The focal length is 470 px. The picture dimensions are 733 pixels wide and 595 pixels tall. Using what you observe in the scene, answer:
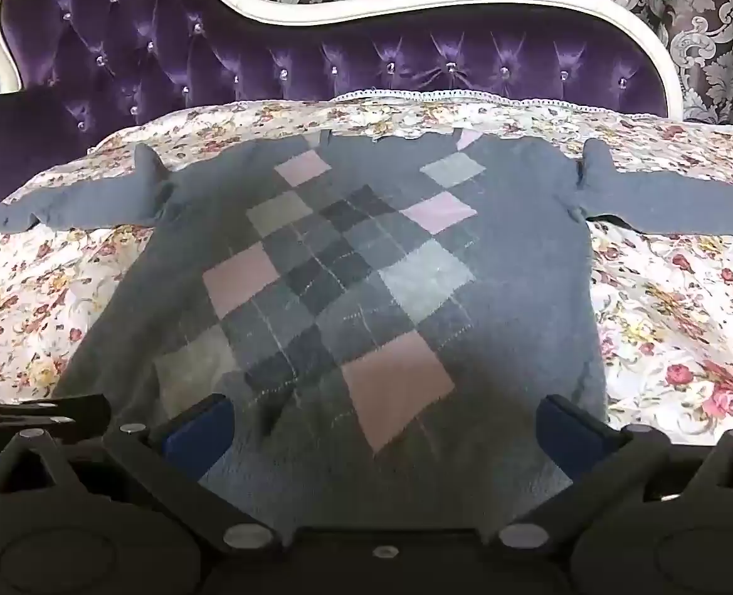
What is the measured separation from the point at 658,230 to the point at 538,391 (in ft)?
0.781

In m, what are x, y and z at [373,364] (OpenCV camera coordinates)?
(0.004, 0.037, 0.257)

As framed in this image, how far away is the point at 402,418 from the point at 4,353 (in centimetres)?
32.7

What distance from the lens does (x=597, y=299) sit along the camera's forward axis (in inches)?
10.56

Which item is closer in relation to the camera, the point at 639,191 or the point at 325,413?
the point at 325,413

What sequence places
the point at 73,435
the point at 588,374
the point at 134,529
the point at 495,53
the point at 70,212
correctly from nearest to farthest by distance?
1. the point at 134,529
2. the point at 73,435
3. the point at 588,374
4. the point at 70,212
5. the point at 495,53

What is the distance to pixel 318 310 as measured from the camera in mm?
304

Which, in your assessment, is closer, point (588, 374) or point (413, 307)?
point (588, 374)

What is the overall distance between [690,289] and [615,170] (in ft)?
0.503

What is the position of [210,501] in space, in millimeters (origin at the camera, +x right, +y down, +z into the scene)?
(-24, 32, 65)

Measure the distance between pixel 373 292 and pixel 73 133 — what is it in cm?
72.8

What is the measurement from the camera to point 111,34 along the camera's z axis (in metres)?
0.654

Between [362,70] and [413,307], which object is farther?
[362,70]

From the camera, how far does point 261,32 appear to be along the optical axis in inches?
27.66

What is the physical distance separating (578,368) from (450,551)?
197 mm

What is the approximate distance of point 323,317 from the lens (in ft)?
0.973

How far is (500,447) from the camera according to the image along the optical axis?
0.202 m

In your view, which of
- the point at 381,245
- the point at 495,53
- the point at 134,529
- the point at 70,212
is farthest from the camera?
the point at 495,53

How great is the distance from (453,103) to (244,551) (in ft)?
2.112

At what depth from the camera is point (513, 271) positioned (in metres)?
0.307

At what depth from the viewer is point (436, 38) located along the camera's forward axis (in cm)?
64.2

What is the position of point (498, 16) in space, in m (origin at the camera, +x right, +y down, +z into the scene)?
(0.198, -0.433, 0.606)

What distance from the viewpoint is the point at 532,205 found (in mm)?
386
